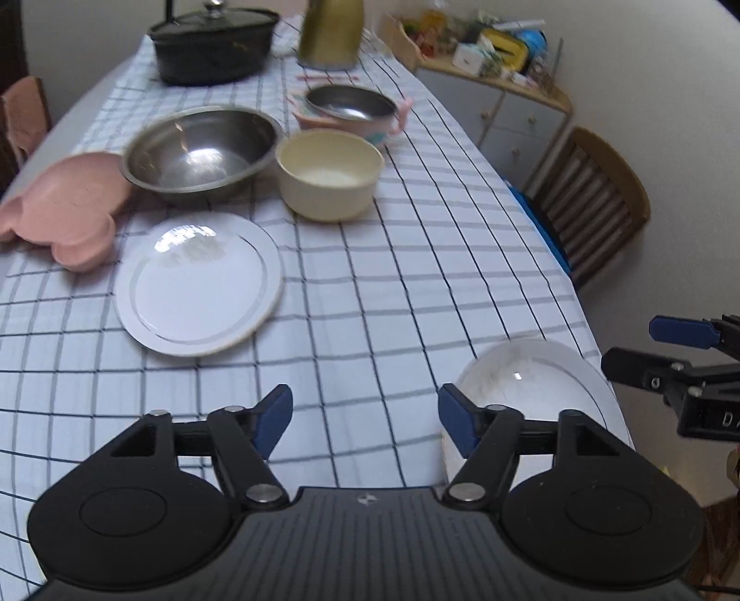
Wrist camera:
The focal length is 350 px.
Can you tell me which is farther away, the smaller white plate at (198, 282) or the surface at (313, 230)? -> the surface at (313, 230)
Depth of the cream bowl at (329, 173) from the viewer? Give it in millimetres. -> 379 millimetres
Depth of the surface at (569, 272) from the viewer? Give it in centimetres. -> 86.5 centimetres
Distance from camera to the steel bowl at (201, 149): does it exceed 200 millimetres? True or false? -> true
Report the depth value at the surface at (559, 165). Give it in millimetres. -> 939 millimetres
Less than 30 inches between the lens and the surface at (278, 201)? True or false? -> true
